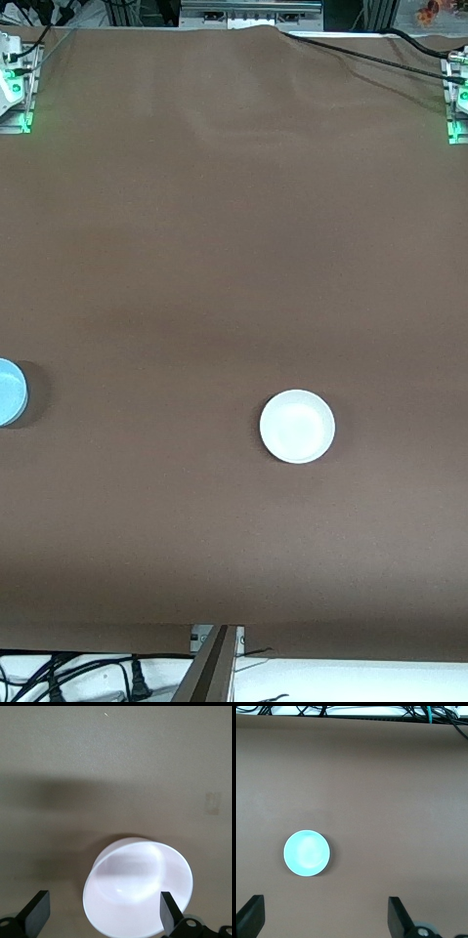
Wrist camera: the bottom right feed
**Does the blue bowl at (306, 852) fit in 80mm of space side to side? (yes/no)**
No

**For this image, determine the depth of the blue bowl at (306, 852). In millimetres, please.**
585

